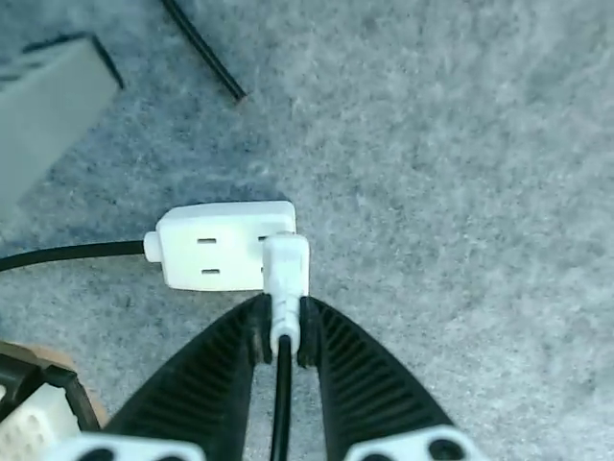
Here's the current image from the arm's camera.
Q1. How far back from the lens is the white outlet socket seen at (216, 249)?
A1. 161 mm

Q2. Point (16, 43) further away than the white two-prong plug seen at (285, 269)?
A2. Yes

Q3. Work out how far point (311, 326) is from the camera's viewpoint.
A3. 119 mm

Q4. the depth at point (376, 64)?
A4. 154 mm

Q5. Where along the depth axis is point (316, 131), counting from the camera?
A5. 162 mm

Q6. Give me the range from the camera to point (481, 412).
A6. 194 mm

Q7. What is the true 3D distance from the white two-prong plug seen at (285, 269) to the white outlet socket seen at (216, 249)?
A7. 38 mm

